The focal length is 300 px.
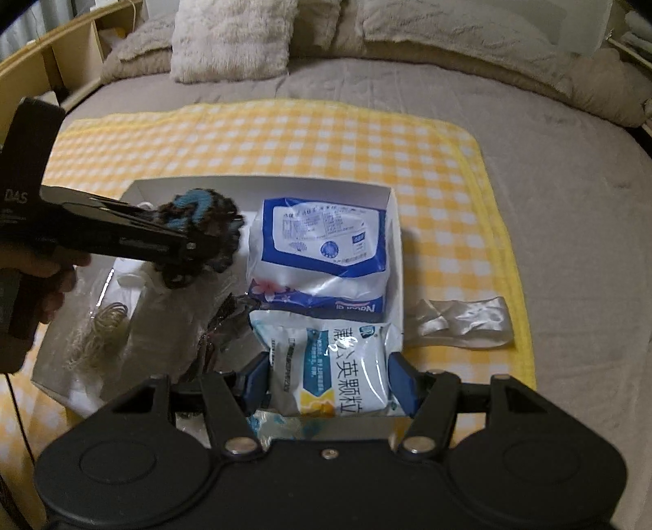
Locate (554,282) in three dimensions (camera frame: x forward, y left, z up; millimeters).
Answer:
(293, -264, 0)

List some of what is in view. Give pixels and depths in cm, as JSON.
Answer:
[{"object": "pale plush cushion", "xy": [232, 36], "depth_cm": 50.2}, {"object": "bed", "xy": [468, 97], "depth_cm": 55.6}, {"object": "blue-and-white plastic pack", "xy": [321, 244], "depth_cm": 24.9}, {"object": "open white box", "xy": [261, 181], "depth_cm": 30.3}, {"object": "white-and-blue sachet", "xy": [330, 362], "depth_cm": 13.5}]

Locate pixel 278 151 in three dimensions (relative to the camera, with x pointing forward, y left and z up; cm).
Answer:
(40.6, 8.0, 19.0)

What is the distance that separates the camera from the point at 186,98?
0.55 m

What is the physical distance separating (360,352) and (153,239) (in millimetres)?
131

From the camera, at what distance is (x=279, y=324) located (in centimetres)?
14.3

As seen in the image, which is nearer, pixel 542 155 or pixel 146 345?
pixel 146 345

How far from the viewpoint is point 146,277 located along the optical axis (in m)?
0.25

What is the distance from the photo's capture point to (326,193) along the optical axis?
307 mm

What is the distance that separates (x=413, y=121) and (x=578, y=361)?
1.474 feet

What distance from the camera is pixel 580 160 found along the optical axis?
0.46m

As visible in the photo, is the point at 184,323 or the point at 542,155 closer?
the point at 184,323

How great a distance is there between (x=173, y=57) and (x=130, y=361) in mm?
806

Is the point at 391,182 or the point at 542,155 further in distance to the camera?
the point at 542,155

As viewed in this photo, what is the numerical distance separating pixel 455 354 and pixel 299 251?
0.530 ft

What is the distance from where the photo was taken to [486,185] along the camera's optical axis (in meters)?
0.38

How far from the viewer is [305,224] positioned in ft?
0.85

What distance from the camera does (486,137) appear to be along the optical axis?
0.46 m
